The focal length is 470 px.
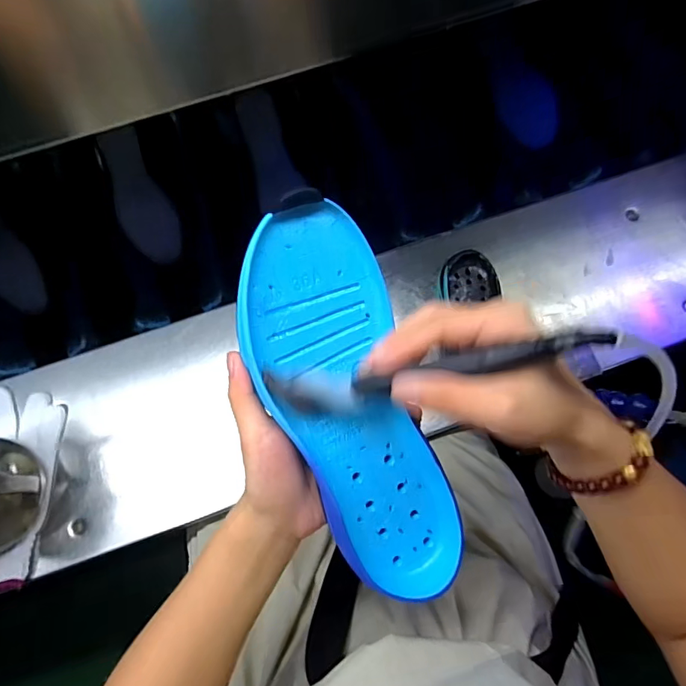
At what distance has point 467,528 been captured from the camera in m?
0.48

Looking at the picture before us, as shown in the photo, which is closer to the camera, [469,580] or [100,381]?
[469,580]

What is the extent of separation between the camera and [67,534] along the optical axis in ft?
1.71

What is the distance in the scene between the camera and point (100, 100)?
0.62m

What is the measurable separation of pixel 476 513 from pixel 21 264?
0.66 m

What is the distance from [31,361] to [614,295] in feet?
2.56

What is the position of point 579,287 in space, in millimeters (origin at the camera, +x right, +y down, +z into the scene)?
(302, -70, 594)

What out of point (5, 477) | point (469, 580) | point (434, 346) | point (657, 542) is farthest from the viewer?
point (5, 477)

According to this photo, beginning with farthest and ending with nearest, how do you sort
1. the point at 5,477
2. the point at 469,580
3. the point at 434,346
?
the point at 5,477 → the point at 469,580 → the point at 434,346

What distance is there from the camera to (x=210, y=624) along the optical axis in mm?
290

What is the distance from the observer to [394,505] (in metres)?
0.30

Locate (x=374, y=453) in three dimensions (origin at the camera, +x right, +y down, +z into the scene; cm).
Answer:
(2.0, 7.0, 29.4)

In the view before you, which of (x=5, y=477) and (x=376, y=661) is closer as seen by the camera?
(x=376, y=661)

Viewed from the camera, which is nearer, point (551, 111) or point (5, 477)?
point (5, 477)

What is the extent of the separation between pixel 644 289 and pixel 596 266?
0.06m

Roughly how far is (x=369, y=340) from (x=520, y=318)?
0.320 ft

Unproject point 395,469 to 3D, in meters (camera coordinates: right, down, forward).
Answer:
(0.033, 0.081, 0.298)

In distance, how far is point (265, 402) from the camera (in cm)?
26.9

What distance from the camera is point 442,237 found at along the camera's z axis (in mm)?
622

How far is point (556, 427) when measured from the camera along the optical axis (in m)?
0.23

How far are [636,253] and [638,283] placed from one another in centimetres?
4.5

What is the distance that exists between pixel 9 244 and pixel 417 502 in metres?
0.64

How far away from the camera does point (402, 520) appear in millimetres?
301
